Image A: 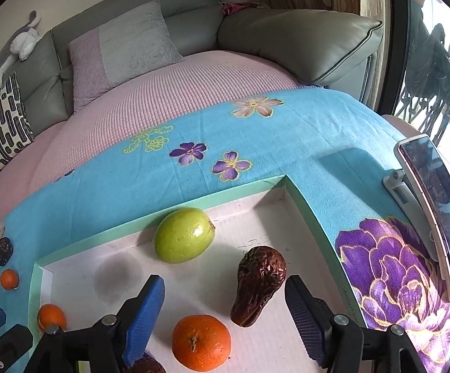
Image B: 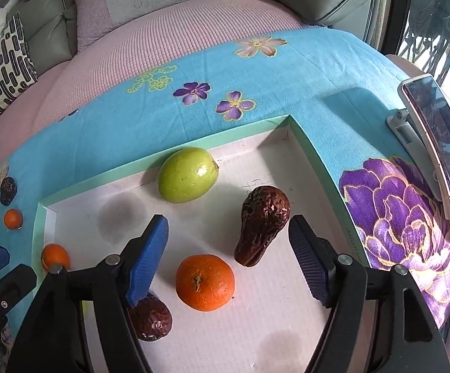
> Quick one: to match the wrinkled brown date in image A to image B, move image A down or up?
up
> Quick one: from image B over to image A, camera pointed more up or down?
up
